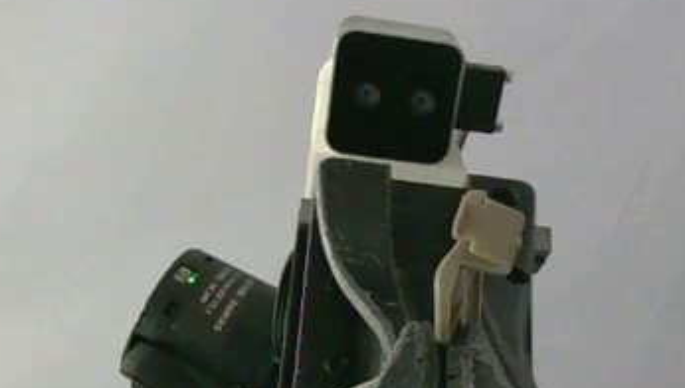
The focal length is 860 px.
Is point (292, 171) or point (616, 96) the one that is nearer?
point (616, 96)

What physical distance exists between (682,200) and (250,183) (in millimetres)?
397

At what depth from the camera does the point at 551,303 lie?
30.29 inches

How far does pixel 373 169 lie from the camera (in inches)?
10.06

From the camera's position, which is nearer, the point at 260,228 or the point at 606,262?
the point at 606,262

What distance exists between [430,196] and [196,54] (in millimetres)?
590

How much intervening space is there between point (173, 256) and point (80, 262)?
0.299 feet

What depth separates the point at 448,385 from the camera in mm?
112

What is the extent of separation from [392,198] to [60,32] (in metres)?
0.657

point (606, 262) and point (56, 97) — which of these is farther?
point (56, 97)

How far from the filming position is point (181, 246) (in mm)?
824

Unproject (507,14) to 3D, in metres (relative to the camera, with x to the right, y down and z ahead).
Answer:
(0.151, -0.161, 0.769)

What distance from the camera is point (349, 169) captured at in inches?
10.02

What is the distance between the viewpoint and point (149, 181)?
82.9 centimetres

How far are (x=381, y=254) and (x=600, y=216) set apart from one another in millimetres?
578

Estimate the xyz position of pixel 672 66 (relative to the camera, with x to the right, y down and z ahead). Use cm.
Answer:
(29.7, -11.5, 74.5)

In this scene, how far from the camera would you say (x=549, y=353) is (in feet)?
2.527

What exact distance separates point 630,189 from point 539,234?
1.805 ft

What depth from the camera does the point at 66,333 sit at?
0.847 m

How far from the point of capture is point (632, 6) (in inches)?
29.53

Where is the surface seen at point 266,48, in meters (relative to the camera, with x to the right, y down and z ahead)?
(-0.066, -0.132, 0.808)
